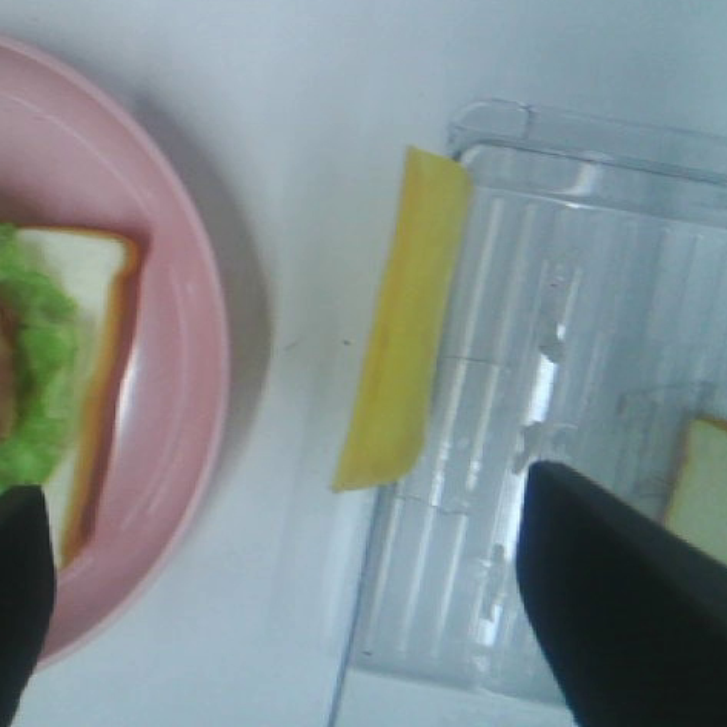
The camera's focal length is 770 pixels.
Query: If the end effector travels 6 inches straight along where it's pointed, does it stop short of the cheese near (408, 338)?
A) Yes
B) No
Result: B
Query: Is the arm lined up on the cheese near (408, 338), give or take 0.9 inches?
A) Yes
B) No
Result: B
